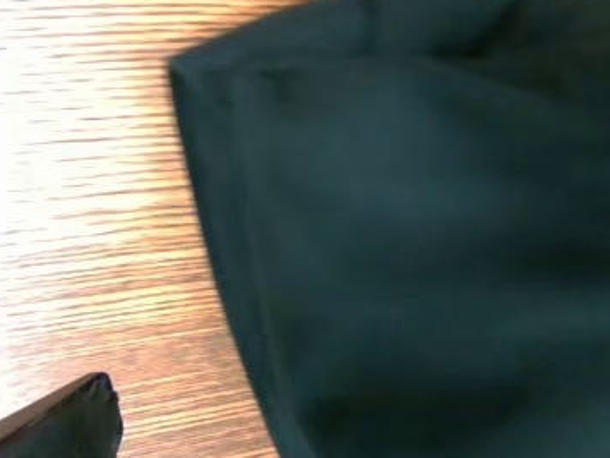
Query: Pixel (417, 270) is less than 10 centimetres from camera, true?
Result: Nope.
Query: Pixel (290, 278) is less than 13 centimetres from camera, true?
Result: Nope.
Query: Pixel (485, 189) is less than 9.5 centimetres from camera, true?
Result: Nope.
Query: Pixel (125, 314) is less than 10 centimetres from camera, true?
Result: Nope.
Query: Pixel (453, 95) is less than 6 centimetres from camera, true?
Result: Nope.
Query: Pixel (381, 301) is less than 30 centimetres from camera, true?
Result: Yep.
